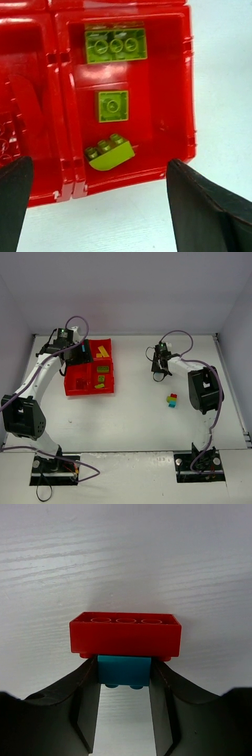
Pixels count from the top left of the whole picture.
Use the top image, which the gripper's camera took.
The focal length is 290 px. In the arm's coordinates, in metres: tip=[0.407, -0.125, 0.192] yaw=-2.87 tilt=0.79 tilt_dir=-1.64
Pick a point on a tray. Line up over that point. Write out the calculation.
Tray: at (188, 82)
Where the gripper would land: (65, 134)
Error right in the image ≈ 0.113 m
Error up in the image ≈ 0.043 m
Image right, in the arm's axes = (cos(yaw), sin(yaw)) = (cos(-2.87), sin(-2.87)) = (-0.963, -0.268)
Image up, in the arm's axes = (-sin(yaw), cos(yaw)) = (0.268, -0.963)
Move = error right × image right + error up × image up = 0.113 × (-0.963, -0.268) + 0.043 × (0.268, -0.963) = (-0.097, -0.072) m
Target = tip + move = (0.407, -0.125) + (-0.097, -0.072) = (0.310, -0.197) m
Distance to move = √((-0.097)² + (-0.072)²) = 0.121 m
Lined up before moving (within 0.02 m)? 0.121 ≥ 0.02, so no
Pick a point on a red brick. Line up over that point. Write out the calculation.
Red brick: at (1, 139)
Where the gripper would land: (65, 134)
Error right in the image ≈ -0.052 m
Error up in the image ≈ -0.011 m
Image right, in the arm's axes = (cos(yaw), sin(yaw)) = (cos(-2.87), sin(-2.87)) = (-0.963, -0.268)
Image up, in the arm's axes = (-sin(yaw), cos(yaw)) = (0.268, -0.963)
Move = error right × image right + error up × image up = -0.052 × (-0.963, -0.268) + (-0.011) × (0.268, -0.963) = (0.047, 0.025) m
Target = tip + move = (0.407, -0.125) + (0.047, 0.025) = (0.454, -0.100) m
Distance to move = √(0.047² + 0.025²) = 0.053 m
Lined up before moving (within 0.02 m)? 0.053 ≥ 0.02, so no
